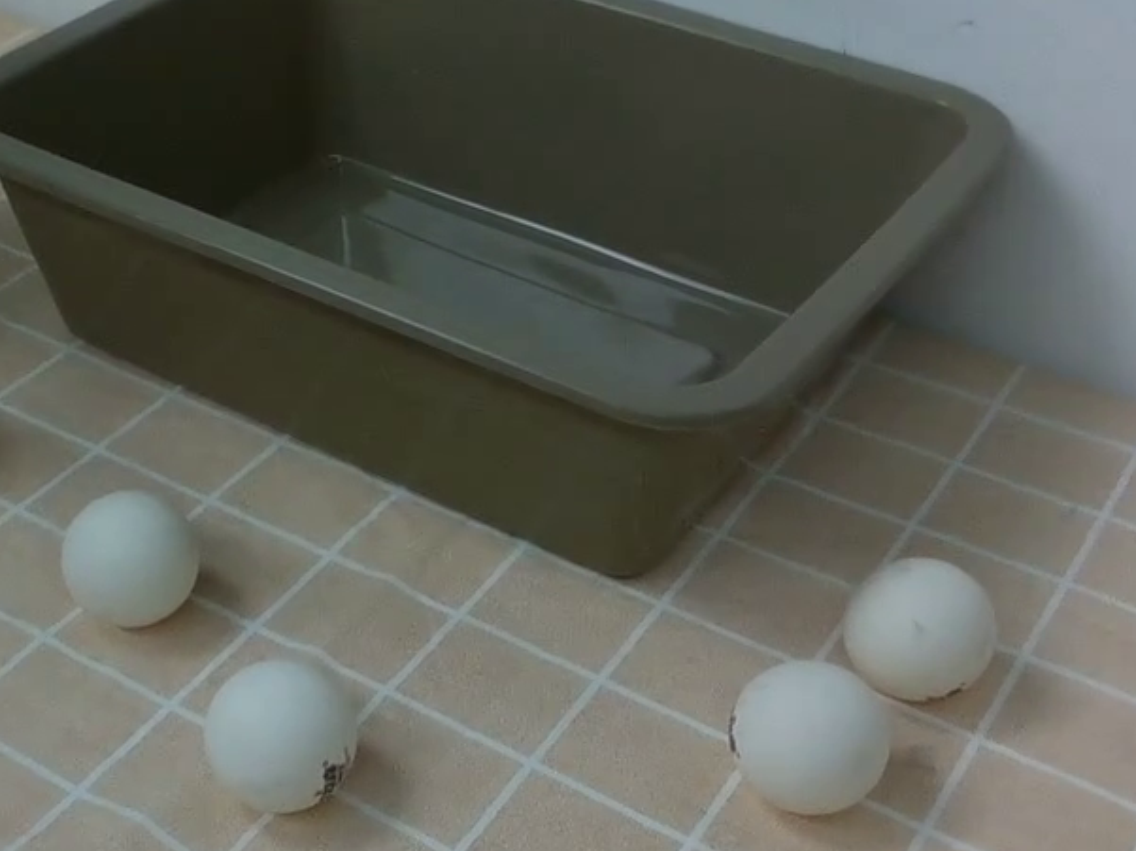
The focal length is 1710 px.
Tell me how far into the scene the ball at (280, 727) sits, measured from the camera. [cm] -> Its depth is about 43 cm.
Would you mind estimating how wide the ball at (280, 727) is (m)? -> Somewhere near 0.04 m.
